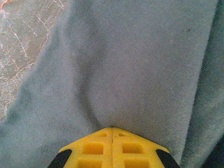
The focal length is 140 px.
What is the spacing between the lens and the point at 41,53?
107mm

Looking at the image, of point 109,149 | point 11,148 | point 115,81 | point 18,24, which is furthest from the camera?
point 11,148

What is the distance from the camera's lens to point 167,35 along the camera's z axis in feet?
0.249

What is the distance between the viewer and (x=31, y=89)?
0.115 metres

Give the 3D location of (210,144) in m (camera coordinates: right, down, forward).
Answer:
(0.053, 0.033, 0.073)

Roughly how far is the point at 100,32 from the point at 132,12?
2.3 centimetres

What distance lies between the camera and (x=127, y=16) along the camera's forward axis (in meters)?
0.082

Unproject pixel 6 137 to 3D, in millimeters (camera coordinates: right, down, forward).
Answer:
(-105, 53, 133)

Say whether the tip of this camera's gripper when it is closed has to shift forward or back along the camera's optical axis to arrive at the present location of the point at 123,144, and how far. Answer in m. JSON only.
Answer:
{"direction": "back", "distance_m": 0.023}

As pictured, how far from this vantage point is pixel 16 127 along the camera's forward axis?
128 millimetres

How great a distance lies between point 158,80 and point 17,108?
12.5 centimetres

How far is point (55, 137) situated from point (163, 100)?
93 mm

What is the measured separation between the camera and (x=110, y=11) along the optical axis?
0.278 feet

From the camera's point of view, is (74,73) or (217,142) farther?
(74,73)

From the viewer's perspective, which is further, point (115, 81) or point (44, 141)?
point (44, 141)

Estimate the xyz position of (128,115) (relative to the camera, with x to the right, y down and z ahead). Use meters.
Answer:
(0.010, 0.021, 0.086)

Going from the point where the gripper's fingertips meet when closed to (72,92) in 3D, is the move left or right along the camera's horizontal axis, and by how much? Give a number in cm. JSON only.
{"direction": "left", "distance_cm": 3.1}

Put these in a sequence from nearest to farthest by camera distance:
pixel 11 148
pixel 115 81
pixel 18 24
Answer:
pixel 115 81, pixel 18 24, pixel 11 148

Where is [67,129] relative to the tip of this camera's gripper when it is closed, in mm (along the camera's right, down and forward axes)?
(-37, 2, 15)

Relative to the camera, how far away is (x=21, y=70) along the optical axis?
11.6 cm

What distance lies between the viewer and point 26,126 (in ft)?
0.407

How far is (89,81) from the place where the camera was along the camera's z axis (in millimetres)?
96

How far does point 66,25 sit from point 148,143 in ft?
0.300

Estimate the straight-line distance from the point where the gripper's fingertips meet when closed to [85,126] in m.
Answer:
0.023

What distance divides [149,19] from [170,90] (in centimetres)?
4.2

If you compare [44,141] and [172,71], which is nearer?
[172,71]
